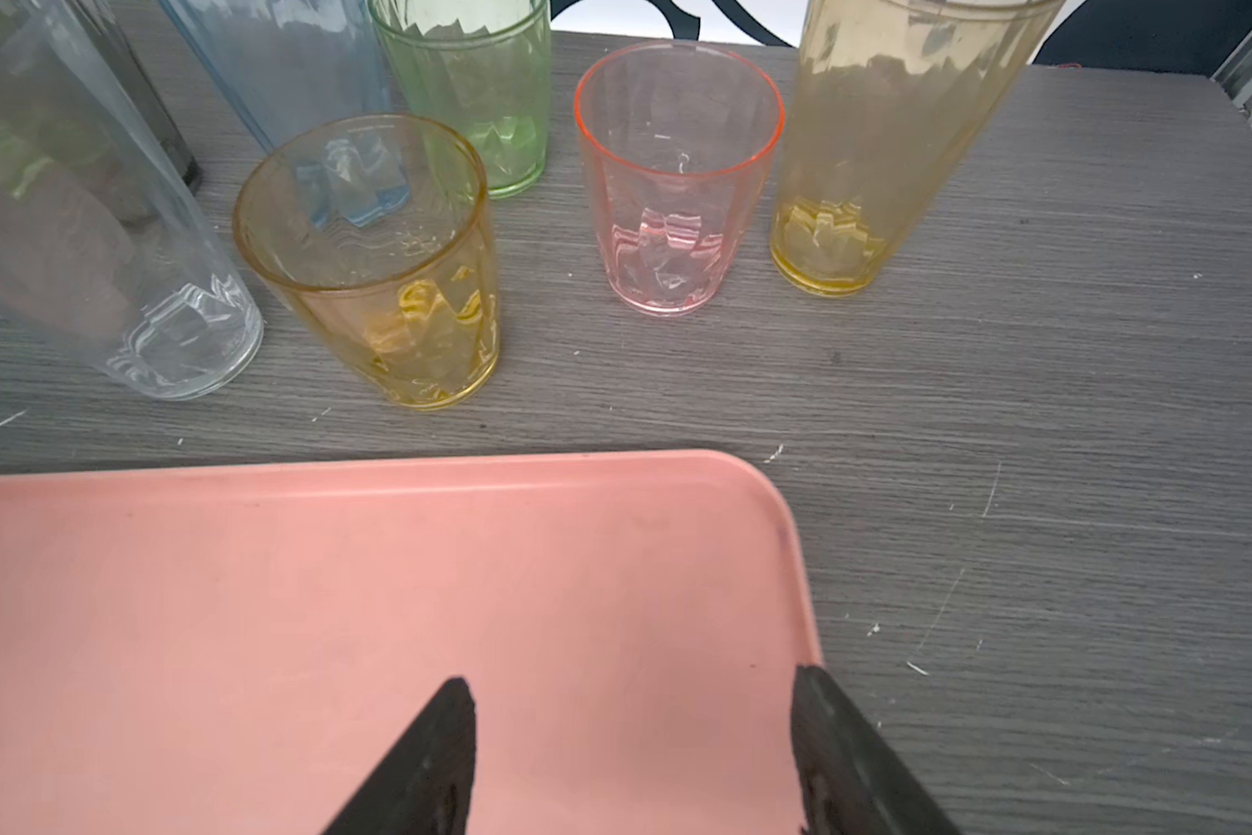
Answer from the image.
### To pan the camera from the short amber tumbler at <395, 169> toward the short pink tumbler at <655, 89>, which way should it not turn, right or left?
left

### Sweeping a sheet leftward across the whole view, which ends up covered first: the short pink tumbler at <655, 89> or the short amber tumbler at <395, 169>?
the short pink tumbler

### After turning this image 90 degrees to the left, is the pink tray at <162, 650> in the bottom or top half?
bottom

